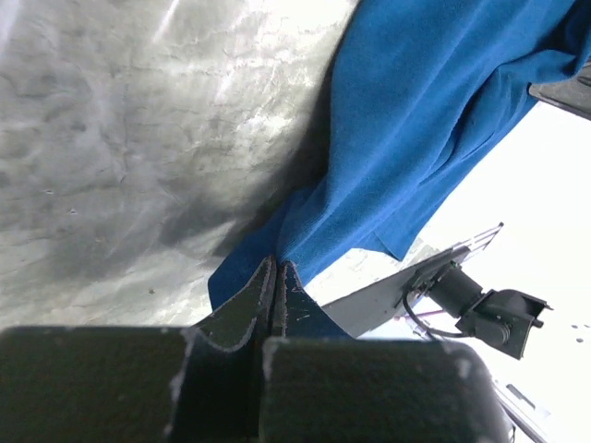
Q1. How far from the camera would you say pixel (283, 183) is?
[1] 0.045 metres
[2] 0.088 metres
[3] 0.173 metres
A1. 3

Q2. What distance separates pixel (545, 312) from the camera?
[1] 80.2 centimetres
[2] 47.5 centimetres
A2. 2

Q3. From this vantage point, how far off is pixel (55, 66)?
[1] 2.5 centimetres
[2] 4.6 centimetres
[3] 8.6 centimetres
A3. 3

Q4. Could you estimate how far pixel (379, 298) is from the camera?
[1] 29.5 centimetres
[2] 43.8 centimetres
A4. 2

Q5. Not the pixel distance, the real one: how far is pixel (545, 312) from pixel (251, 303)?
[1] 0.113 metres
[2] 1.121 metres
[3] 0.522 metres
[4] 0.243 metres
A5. 3

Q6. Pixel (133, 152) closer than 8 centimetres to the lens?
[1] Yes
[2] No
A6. 2

